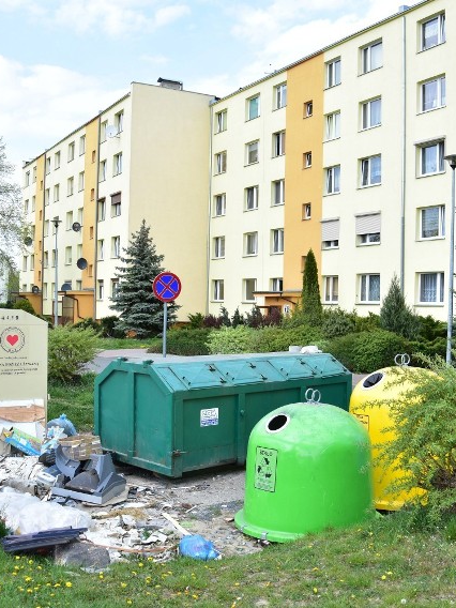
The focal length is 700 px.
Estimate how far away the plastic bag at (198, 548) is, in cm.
563.7
